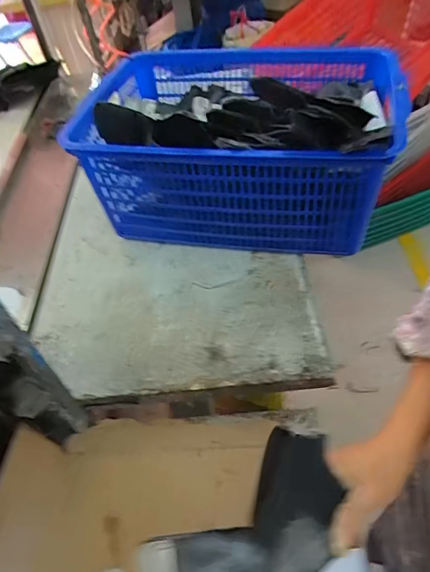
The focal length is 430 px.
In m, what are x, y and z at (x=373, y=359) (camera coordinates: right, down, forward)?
(0.523, 0.242, 1.436)

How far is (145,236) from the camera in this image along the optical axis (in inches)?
34.86

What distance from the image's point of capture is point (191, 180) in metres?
0.73

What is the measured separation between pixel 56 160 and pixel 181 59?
1.385 feet

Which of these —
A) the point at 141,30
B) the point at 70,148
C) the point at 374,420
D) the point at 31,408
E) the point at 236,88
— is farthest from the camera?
the point at 141,30

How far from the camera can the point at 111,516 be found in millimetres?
635

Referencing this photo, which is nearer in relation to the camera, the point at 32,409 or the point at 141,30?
the point at 32,409

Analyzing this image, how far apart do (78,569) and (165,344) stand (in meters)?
0.34

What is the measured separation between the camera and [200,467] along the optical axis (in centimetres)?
66.4

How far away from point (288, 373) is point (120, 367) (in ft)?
0.89

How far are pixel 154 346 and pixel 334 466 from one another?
41.4cm

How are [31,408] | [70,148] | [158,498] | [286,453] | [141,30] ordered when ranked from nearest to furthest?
[286,453] < [31,408] < [158,498] < [70,148] < [141,30]

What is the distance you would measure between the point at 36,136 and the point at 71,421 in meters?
0.97

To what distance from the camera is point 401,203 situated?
5.445 feet

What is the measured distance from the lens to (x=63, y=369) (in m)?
0.71

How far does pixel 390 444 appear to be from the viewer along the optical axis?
39.3 cm

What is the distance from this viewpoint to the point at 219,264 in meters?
0.85

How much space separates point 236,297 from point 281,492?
0.43 metres

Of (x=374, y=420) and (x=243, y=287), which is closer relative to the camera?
(x=243, y=287)

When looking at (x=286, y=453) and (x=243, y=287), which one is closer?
(x=286, y=453)

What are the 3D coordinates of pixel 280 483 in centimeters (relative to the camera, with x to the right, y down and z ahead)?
(5.9, 17.9, 39.2)

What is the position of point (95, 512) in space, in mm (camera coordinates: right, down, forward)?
(-175, 333, 636)

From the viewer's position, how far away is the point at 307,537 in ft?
1.18
